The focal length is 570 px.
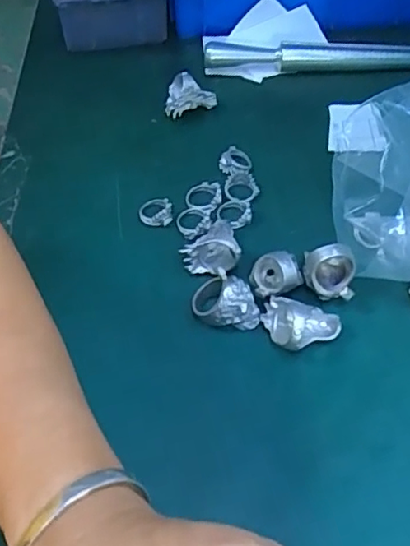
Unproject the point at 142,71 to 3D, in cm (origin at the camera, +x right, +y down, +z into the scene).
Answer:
(-5.2, -16.9, 46.0)

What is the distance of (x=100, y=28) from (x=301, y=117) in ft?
0.62

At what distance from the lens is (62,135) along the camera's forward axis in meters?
0.41

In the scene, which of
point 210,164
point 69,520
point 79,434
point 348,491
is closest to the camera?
point 69,520

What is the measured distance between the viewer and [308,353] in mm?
317

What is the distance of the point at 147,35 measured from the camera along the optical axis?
1.565ft

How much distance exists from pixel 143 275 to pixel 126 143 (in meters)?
0.12

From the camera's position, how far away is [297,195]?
1.244ft

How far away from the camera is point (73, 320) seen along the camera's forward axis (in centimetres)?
31.9

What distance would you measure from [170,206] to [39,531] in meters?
0.21

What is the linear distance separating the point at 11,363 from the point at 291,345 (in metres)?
0.14

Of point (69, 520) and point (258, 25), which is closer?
point (69, 520)

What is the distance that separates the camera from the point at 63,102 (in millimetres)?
443

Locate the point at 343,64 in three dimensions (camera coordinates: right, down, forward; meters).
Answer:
(0.110, -0.165, 0.447)

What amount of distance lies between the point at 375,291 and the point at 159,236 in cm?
13.1

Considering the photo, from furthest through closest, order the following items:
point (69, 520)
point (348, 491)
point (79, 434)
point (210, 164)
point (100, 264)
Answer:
point (210, 164) → point (100, 264) → point (348, 491) → point (79, 434) → point (69, 520)

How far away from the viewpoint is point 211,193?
37.2 centimetres

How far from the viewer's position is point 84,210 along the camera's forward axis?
371 mm

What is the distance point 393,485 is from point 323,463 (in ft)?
0.10

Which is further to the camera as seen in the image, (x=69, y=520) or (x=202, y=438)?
(x=202, y=438)

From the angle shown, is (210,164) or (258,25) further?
(258,25)

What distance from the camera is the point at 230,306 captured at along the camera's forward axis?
306 millimetres

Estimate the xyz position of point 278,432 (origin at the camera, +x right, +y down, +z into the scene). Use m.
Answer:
(0.035, 0.077, 0.291)
